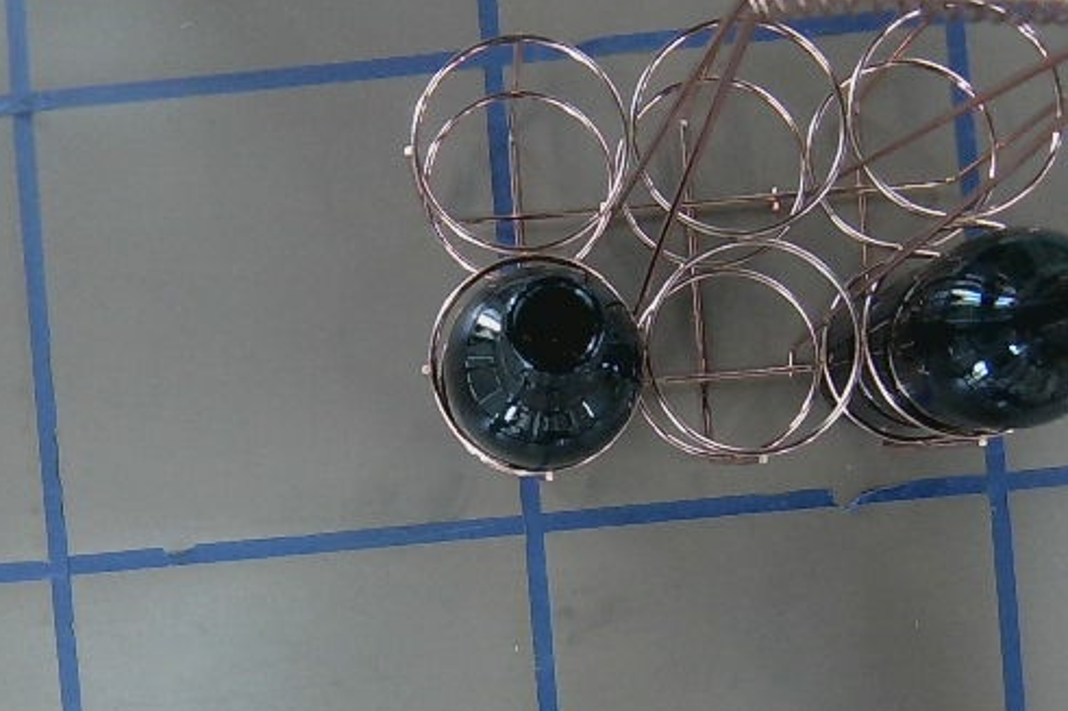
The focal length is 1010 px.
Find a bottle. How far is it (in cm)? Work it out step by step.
Pixel: (1006, 333)
Endpoints: (1036, 231), (1036, 425)
Span in the image = 425 - 231 = 194 px
True span ≈ 6.7 cm
Distance = focal length · true span / span in the image = 1010 · 6.7 / 194 = 34.9 cm
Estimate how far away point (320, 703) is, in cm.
51.8
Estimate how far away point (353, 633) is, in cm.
51.7
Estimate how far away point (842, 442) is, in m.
0.514
